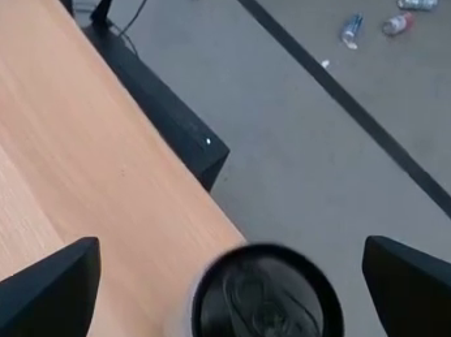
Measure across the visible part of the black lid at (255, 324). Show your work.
Real size: about 5.4 cm
Edge pixels: (192, 324), (342, 324)
Size in the image = 342 - 192 = 150 px
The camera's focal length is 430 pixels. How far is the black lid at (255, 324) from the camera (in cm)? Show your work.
Depth = focal length * real size / size in the image = 430 * 5.4 / 150 = 15.5 cm
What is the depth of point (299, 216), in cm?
139.5
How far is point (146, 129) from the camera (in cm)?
34.7
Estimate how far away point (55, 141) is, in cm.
33.0
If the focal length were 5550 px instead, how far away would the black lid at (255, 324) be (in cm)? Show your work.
Depth = focal length * real size / size in the image = 5550 * 5.4 / 150 = 199.8 cm
